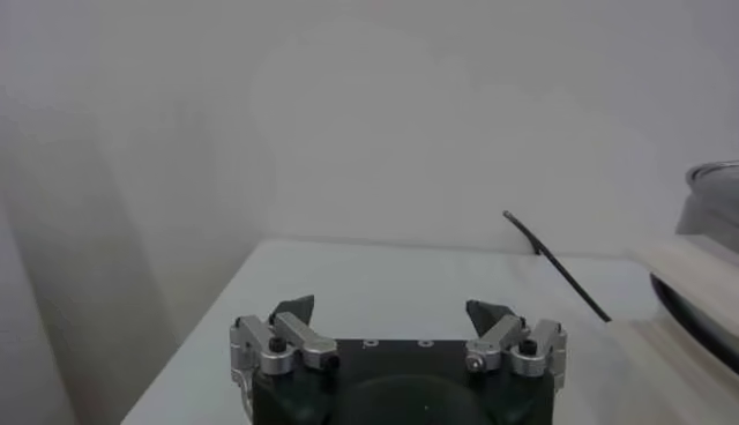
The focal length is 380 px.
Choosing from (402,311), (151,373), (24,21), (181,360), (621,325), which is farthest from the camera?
(151,373)

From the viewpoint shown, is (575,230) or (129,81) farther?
(575,230)

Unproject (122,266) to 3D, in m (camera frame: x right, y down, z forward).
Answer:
(-0.420, 0.088, 0.636)

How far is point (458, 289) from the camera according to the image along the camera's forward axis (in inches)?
19.52

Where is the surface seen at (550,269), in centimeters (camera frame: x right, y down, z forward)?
(26.3, 8.2, 55.8)

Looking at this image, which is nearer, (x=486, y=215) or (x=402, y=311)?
(x=402, y=311)

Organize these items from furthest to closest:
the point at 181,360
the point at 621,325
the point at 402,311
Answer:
the point at 402,311 > the point at 181,360 > the point at 621,325

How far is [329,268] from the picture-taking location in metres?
0.532

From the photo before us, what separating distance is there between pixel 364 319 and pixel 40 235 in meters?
0.575

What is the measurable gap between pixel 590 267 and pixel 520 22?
1.229 feet

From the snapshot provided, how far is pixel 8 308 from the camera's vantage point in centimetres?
47.4

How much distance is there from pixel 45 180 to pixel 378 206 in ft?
1.699

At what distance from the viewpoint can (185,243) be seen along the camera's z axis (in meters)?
0.617

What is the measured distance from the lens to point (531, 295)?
0.492 m

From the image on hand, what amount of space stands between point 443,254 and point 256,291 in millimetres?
280

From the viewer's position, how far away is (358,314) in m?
0.437

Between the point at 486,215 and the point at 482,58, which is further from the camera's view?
the point at 486,215

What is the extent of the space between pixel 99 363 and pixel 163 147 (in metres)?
0.461

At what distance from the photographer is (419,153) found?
0.553m

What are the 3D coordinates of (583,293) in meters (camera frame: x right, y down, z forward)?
(0.229, 0.086, 0.407)

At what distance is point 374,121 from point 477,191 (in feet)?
0.610

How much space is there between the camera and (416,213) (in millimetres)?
589

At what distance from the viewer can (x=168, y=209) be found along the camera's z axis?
0.597m
